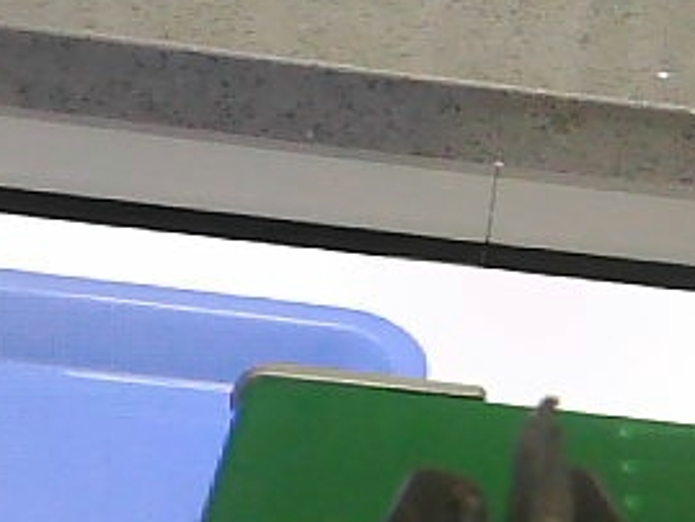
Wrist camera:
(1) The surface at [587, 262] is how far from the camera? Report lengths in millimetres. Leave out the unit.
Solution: 589
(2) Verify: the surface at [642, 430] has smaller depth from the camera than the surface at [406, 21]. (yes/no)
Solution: Yes
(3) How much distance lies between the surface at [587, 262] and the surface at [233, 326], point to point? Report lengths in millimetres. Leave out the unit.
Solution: 181
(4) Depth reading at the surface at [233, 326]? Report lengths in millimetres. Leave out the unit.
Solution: 503
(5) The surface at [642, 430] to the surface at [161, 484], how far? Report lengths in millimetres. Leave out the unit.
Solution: 176
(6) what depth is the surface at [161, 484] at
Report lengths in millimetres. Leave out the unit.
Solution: 467
